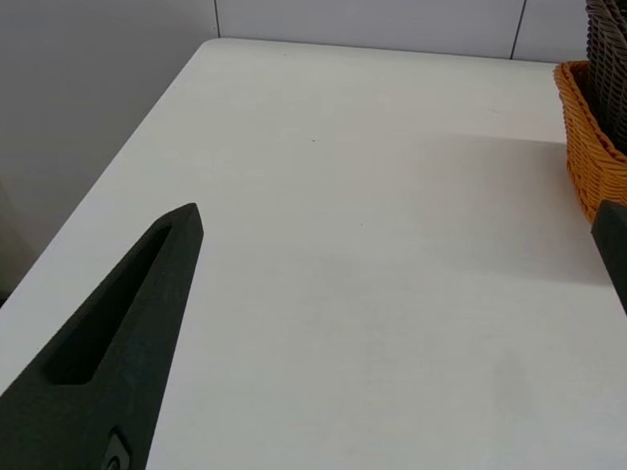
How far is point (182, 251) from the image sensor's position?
10.9 centimetres

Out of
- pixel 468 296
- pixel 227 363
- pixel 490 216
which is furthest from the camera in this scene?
pixel 490 216

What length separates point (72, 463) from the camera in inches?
2.61

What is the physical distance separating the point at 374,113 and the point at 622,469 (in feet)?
1.355

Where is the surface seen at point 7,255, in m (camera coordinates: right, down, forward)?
(-0.615, 0.042, 1.118)

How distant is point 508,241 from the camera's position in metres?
0.417

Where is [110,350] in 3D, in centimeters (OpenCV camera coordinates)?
(-3.1, 1.8, 8.2)

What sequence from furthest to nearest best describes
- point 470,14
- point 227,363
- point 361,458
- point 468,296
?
point 470,14 > point 468,296 > point 227,363 > point 361,458

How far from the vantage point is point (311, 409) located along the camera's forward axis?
0.305 m

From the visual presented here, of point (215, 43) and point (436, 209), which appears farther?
point (215, 43)

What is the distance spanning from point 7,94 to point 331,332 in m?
0.718

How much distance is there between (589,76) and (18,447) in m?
0.485

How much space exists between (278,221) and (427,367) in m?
0.173

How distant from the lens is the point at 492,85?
636 mm

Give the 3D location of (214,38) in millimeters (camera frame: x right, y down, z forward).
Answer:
(-130, -263, 714)

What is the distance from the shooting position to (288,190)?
0.463m

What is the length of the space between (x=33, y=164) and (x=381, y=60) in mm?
608

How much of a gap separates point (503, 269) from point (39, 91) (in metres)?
0.730

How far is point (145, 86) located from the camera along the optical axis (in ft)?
2.568

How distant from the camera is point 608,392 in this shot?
311 mm

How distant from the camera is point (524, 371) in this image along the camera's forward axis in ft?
1.059

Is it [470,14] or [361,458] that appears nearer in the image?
[361,458]

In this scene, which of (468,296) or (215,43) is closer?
(468,296)
